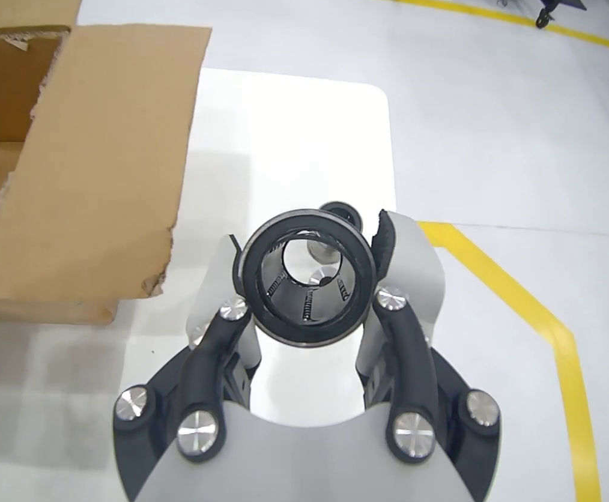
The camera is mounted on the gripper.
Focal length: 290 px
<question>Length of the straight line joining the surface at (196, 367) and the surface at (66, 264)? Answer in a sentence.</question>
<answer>Between the surface at (196, 367) and the surface at (66, 264), the distance is 14.9 cm.</answer>
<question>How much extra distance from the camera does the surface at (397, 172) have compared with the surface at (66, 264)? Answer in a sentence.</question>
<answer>The offset in depth of the surface at (397, 172) relative to the surface at (66, 264) is 92.7 cm.</answer>
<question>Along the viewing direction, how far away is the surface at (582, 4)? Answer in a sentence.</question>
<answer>The surface at (582, 4) appears at a camera distance of 168.6 cm.</answer>
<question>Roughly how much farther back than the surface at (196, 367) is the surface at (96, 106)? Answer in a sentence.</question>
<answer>Taking the surface at (196, 367) as the reference, the surface at (96, 106) is farther away by 12.6 cm.</answer>
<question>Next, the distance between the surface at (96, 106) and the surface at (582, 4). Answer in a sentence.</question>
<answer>The distance of the surface at (96, 106) from the surface at (582, 4) is about 315.6 cm.</answer>
